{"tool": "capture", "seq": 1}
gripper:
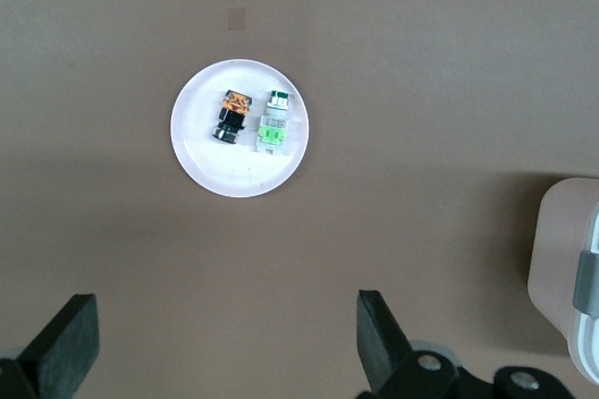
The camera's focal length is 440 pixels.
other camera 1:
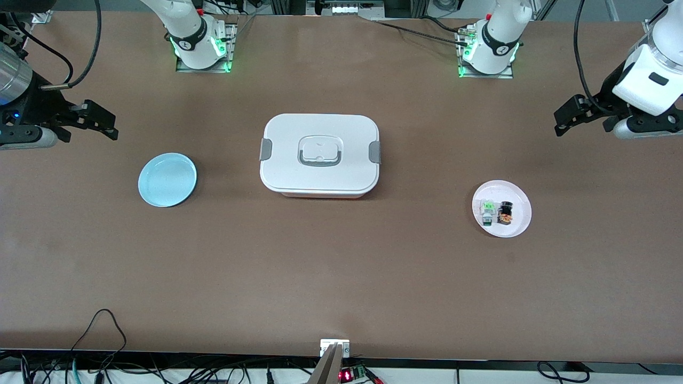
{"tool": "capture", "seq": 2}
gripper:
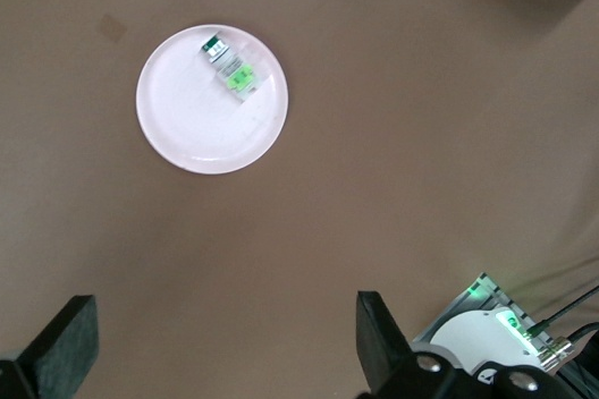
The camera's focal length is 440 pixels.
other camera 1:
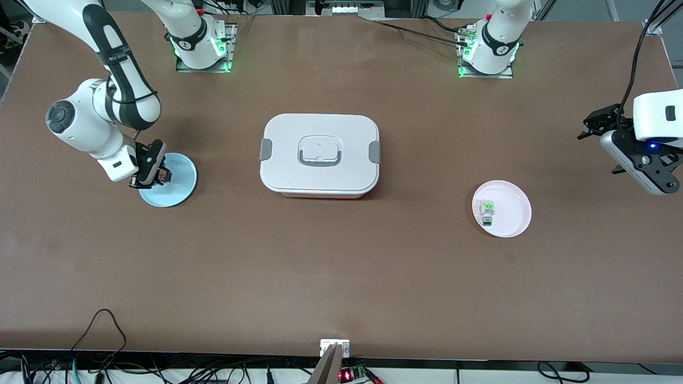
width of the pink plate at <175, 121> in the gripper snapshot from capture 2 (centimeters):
18.6
